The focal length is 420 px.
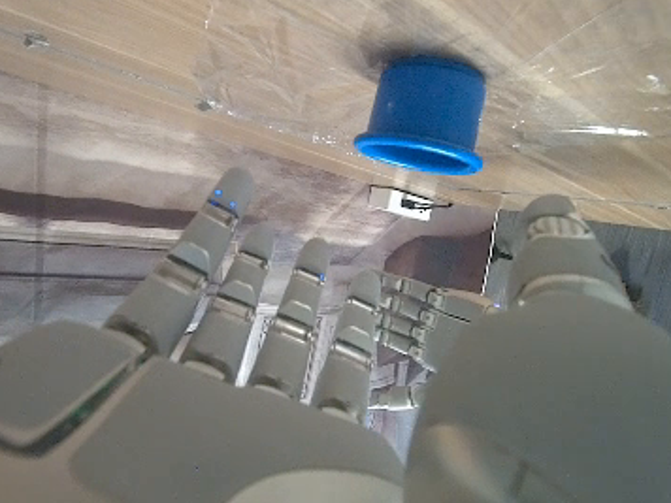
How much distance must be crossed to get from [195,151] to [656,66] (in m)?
0.673

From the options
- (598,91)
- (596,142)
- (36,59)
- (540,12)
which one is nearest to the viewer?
(540,12)

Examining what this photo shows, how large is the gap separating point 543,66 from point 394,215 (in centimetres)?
83.6

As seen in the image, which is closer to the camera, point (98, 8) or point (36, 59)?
point (98, 8)

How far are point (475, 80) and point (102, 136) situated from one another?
61.1 centimetres

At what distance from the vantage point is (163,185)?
71.6 cm

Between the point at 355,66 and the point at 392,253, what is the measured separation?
0.810 meters

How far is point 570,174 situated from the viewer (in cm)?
46.2

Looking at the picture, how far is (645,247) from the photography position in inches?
68.68

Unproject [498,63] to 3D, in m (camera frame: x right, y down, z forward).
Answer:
(0.085, -0.092, 0.242)

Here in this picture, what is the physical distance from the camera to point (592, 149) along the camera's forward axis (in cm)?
36.4

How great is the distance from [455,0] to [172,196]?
63.6 cm

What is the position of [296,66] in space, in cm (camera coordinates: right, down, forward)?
(-3.0, -12.1, 30.9)

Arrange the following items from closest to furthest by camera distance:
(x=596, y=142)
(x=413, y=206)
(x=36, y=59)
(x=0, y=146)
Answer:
(x=596, y=142) → (x=36, y=59) → (x=0, y=146) → (x=413, y=206)

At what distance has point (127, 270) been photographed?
2.251 ft

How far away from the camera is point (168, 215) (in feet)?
2.376

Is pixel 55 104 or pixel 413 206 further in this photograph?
pixel 413 206

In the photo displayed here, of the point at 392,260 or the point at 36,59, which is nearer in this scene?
the point at 36,59

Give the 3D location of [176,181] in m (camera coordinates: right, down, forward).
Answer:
(-0.285, -0.112, 0.729)

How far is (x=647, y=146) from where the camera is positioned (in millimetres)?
327

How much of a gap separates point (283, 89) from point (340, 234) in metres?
0.604

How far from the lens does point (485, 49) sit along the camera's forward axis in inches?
9.01

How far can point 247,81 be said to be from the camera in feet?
1.194
